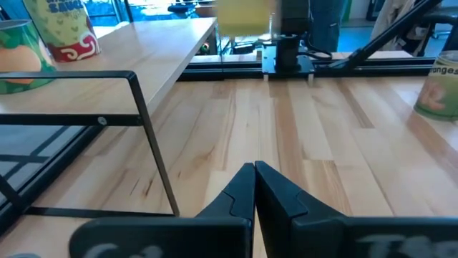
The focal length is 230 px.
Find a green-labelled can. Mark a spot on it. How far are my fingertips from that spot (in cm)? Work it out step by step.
Where the fingertips would meet: pixel (252, 172), depth ≈ 11.0 cm
Green-labelled can: pixel (436, 106), depth ≈ 38.5 cm
Forward = object depth − fingertip depth = 38.5 − 11.0 = 27.5 cm
Right of the fingertips ≈ 33.5 cm
Down from the fingertips ≈ -6.1 cm
Straight-line distance = √(forward² + right² + down²) = √(27.5² + 33.5² + (-6.1)²) = 43.8 cm
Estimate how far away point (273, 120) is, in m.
0.423
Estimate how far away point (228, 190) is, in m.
0.075
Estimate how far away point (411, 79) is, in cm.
52.5
